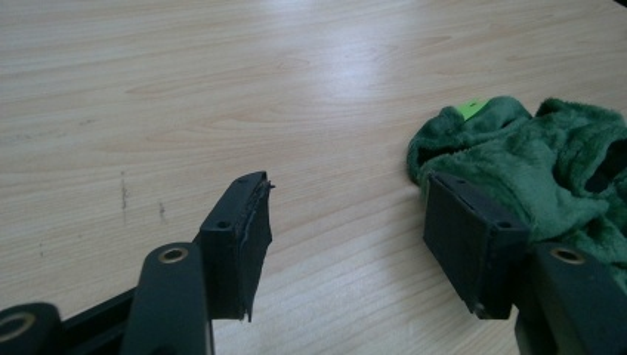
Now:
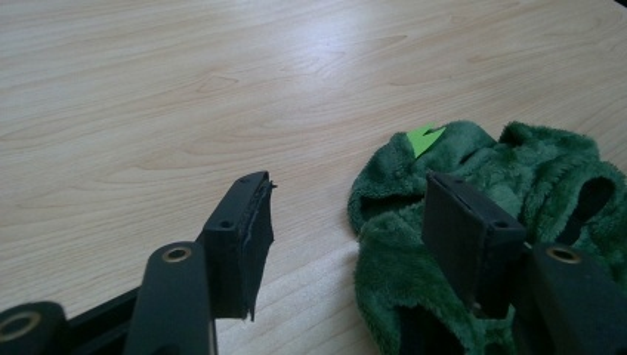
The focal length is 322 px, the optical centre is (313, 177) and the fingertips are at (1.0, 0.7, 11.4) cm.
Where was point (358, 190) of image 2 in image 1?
[416, 142]
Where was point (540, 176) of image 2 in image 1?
[572, 137]
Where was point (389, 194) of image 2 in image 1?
[443, 146]
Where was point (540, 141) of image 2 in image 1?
[573, 110]
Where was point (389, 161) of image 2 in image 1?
[441, 124]
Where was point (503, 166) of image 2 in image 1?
[541, 126]
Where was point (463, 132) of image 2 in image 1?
[505, 103]
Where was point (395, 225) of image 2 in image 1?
[451, 162]
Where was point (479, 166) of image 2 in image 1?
[520, 126]
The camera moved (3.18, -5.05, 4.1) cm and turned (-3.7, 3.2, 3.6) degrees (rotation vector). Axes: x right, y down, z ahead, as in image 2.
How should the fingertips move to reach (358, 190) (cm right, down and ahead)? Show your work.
Match in image 1: (416, 142)
Lens distortion: small
With the camera's turn undone = (416, 142) rotated by (3.7, -3.2, -3.6) degrees = (394, 116)
Shift in y = 116 - 190 = -74 px
Pixels from centre = 116 - 177 = -61 px
Depth = (focal length * move down - pixels from centre * move ahead) / shift = (322 * (-5.05) - (-61) * 4.1) / (-74) = (-1626.1 - (-250.1)) / (-74) = -1376 / (-74) = 18.6 cm
Right of the camera = (x - centre x) * depth / focal length = (358 - 313) * 18.6 / 322 = 2.6 cm
Down from the camera = (y - centre y) * depth / focal length = (190 - 177) * 18.6 / 322 = 0.8 cm
From the fingertips = (right, down, depth) - fingertips = (2.6, 0.8, 18.6) - (1.0, 0.7, 11.4) = (1.6, 0.1, 7.2) cm
Would closing now pinch that exact spot? no
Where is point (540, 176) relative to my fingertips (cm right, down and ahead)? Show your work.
Match in image 1: (572, 137)
Lens distortion: small
With the camera's turn undone = (572, 137) rotated by (3.7, -3.2, -3.6) degrees = (543, 103)
Shift in y = 103 - 176 = -73 px
Pixels from centre = 103 - 177 = -74 px
Depth = (focal length * move down - pixels from centre * move ahead) / shift = (322 * (-5.05) - (-74) * 4.1) / (-73) = (-1626.1 - (-303.4)) / (-73) = -1322.7 / (-73) = 18.1 cm
Right of the camera ≈ 12.9 cm
Down from the camera ≈ -0.1 cm
From the fingertips = (right, down, depth) - fingertips = (12.9, -0.1, 18.1) - (1.0, 0.7, 11.4) = (11.9, -0.8, 6.7) cm
Would closing now pinch that exact spot? no
